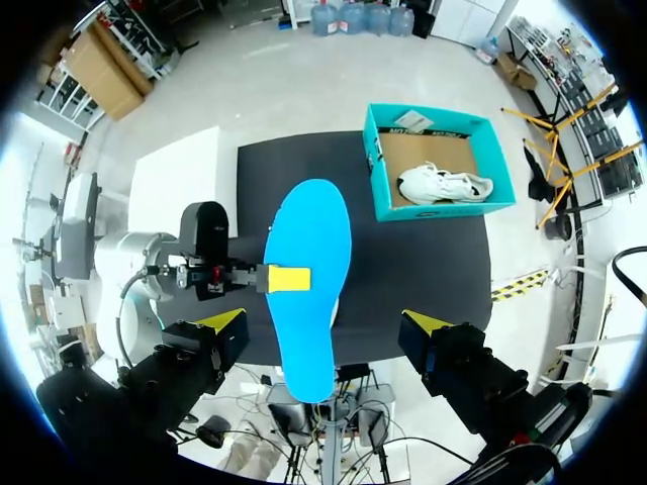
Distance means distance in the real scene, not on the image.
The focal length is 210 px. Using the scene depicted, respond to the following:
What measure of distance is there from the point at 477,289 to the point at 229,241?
2.613ft

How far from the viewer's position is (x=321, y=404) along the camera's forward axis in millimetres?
1062

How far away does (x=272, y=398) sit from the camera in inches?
39.24

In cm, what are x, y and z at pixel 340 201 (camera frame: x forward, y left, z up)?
(22.1, -1.5, 3.8)

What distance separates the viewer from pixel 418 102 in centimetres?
142.8

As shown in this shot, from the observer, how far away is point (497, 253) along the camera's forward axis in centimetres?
130.6

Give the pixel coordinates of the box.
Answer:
(389, 188)

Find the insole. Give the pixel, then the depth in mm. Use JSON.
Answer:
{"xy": [308, 294], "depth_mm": 210}

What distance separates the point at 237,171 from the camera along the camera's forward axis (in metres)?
0.624

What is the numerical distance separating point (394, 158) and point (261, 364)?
2.478 feet

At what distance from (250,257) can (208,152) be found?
0.323 metres

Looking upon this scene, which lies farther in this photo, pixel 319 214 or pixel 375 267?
pixel 375 267

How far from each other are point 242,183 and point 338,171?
0.979 ft

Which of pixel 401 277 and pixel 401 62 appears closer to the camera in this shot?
pixel 401 277

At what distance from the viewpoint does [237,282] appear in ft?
0.676

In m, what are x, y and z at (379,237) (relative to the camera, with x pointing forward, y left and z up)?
(0.582, -0.150, 0.002)

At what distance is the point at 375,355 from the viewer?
0.551 metres

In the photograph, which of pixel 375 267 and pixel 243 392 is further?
pixel 243 392

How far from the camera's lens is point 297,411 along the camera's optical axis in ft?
3.054
